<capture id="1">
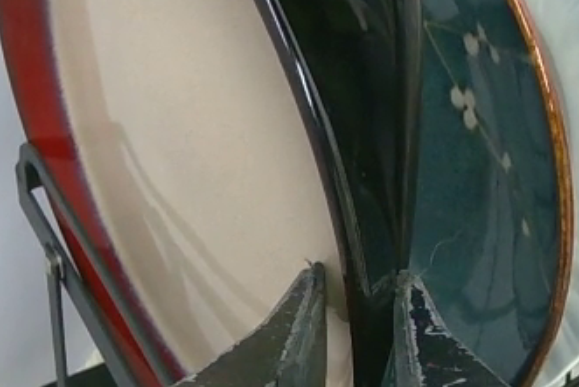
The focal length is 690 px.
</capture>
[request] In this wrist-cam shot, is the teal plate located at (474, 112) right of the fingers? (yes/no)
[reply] Yes.
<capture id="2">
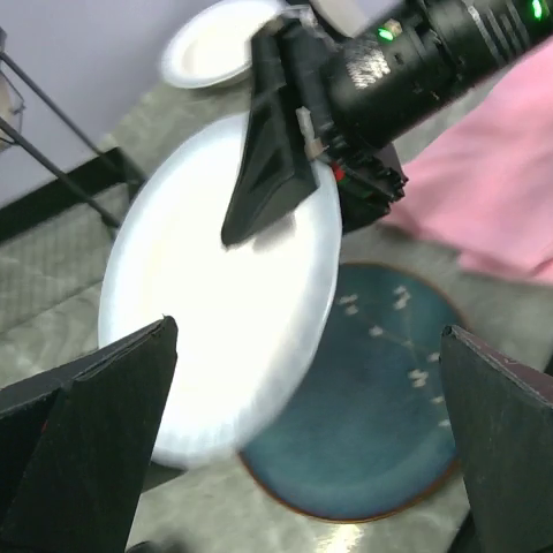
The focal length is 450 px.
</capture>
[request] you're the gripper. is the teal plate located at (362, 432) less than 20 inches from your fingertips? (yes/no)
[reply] Yes.
